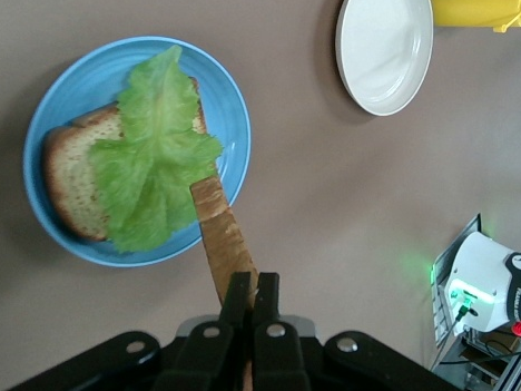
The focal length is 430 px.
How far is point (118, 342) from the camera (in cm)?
10.9
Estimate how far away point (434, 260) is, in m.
0.824
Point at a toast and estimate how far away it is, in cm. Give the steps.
Pixel: (68, 170)
Opposite edges: (69, 228), (87, 113)
Size in the image = sqrt((87 - 69)**2 + (228 - 113)**2) = 116 px
True size ~ 9.1 cm
Depth = focal length * true size / size in the image = 430 * 9.1 / 116 = 33.7 cm
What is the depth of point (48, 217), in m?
0.325
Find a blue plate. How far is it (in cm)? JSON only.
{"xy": [92, 81], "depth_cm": 34.6}
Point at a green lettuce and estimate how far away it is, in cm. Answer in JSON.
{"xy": [147, 170], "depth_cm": 35.3}
